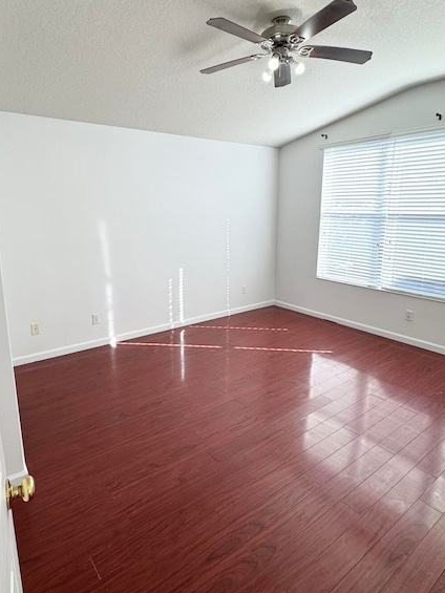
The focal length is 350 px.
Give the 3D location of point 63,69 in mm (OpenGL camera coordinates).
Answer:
(-1136, 1617, -2366)

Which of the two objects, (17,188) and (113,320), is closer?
(17,188)

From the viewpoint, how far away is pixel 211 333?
432cm

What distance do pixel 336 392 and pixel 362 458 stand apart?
0.80 meters

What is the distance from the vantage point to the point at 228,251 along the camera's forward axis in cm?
476

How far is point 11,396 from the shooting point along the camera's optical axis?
5.86 feet

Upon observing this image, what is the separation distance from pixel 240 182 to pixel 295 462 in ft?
11.7

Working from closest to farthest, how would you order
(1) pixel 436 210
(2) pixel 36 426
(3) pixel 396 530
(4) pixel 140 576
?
(4) pixel 140 576
(3) pixel 396 530
(2) pixel 36 426
(1) pixel 436 210

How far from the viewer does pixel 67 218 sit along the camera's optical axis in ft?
11.0

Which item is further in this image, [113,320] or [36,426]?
[113,320]

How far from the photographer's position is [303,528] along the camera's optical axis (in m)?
1.77

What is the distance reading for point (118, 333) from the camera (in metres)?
3.96

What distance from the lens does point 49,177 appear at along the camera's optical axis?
319 cm

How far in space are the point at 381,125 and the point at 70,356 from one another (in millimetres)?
4154

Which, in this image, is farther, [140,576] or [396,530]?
[396,530]

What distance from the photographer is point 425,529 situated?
5.94 feet

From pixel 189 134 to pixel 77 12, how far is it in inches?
87.2

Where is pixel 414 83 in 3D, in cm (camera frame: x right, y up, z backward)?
(188, 212, -347)

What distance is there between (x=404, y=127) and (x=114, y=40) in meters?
3.04

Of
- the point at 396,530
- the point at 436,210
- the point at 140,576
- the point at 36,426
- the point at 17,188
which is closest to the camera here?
the point at 140,576

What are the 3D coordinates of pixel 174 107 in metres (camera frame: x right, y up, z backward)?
(-0.46, 1.79, -3.21)

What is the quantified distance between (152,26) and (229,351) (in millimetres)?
2880

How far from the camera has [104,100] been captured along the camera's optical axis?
2887mm
